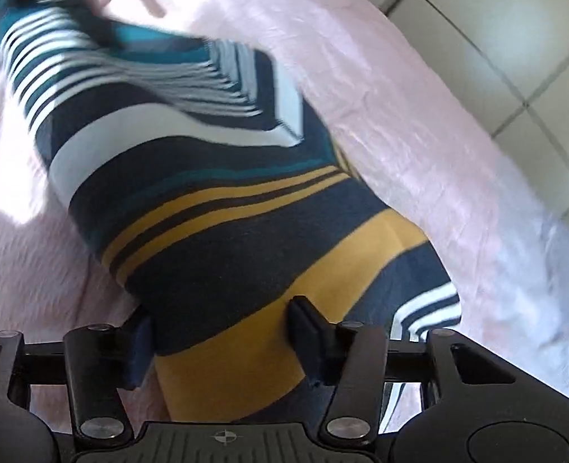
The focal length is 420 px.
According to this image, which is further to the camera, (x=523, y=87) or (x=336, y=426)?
(x=523, y=87)

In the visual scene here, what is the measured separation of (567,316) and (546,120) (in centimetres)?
139.5

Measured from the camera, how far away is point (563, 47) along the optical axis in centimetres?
156.6

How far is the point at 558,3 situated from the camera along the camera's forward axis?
148.3 cm

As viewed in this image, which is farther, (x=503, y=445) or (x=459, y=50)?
(x=459, y=50)

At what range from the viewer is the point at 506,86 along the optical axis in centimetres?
178.7

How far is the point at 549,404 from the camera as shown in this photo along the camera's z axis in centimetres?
6.0

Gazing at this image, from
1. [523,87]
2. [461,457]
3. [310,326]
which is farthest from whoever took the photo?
[523,87]

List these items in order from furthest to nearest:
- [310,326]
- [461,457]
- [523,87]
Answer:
[523,87] > [310,326] > [461,457]

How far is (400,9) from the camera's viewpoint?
1.835 metres

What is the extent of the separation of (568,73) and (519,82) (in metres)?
0.278

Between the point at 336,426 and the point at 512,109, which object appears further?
the point at 512,109

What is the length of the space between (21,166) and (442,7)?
6.907 feet

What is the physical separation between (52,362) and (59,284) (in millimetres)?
116

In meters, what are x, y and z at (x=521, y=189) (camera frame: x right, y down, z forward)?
(0.759, -0.120, 1.169)

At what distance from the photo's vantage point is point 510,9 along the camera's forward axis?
5.275 feet

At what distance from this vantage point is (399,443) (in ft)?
0.186

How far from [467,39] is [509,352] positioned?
1.810 meters

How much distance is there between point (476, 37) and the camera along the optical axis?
5.738 feet

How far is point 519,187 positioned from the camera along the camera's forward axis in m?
1.168

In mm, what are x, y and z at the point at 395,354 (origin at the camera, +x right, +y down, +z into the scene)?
(26, 29, 93)

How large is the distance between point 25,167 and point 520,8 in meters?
2.172

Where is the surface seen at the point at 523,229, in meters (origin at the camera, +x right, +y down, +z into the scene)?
(0.611, 0.004, 0.936)
